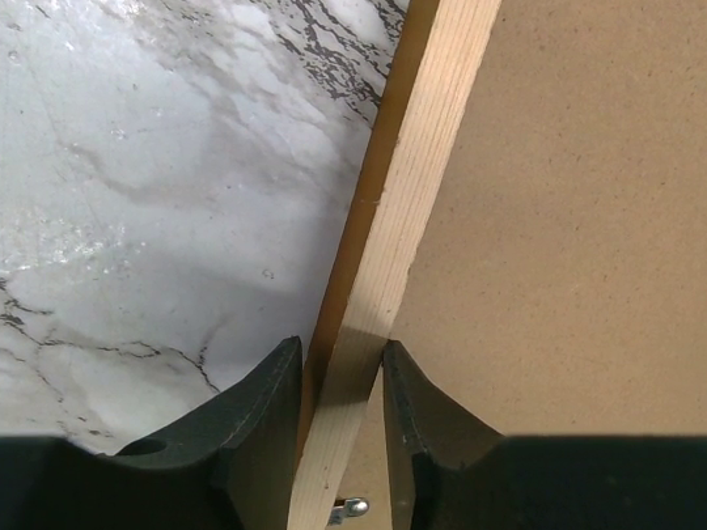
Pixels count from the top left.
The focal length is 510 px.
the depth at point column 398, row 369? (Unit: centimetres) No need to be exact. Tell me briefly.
Point column 398, row 369 appears at a camera distance of 12 centimetres.
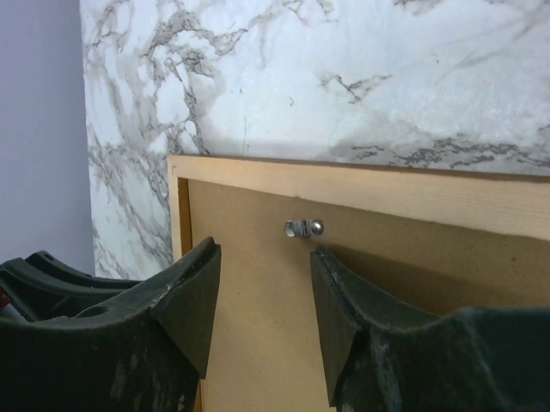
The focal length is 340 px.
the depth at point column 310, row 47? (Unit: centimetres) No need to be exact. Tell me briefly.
Point column 310, row 47 appears at a camera distance of 15 centimetres.
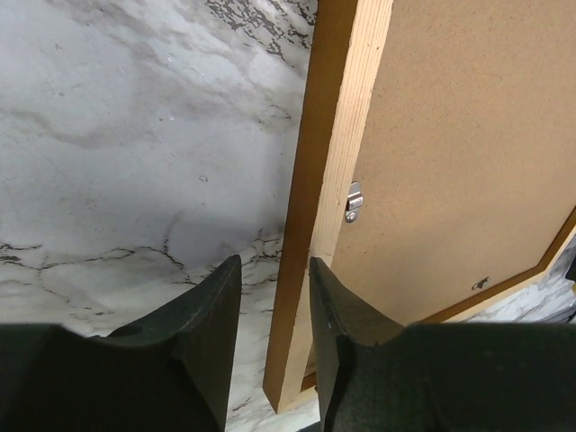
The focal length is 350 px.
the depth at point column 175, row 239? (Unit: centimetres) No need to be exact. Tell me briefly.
Point column 175, row 239 appears at a camera distance of 14 centimetres.
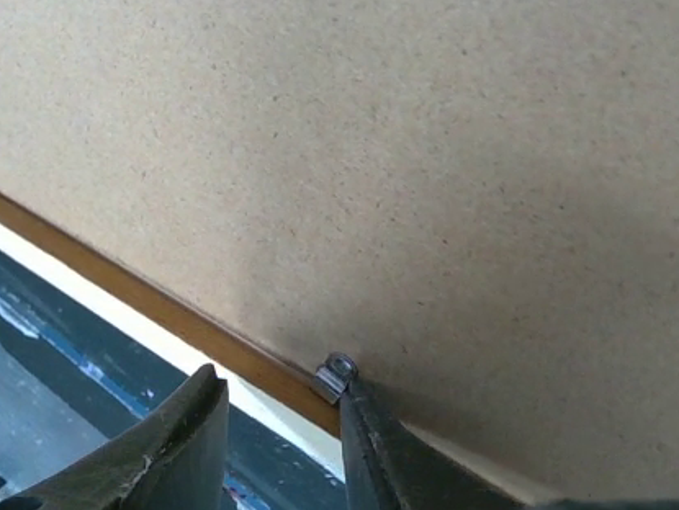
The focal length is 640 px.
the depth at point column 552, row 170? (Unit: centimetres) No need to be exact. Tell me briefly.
Point column 552, row 170 appears at a camera distance of 10 centimetres.
